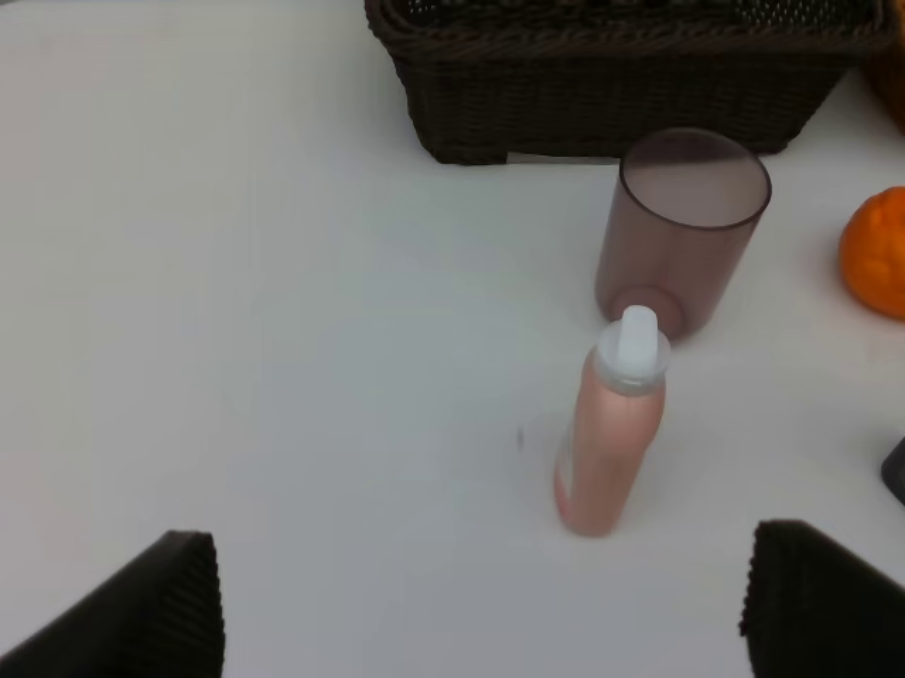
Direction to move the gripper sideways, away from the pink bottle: left.
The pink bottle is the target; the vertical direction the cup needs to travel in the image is down.
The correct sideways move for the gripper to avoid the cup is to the left.
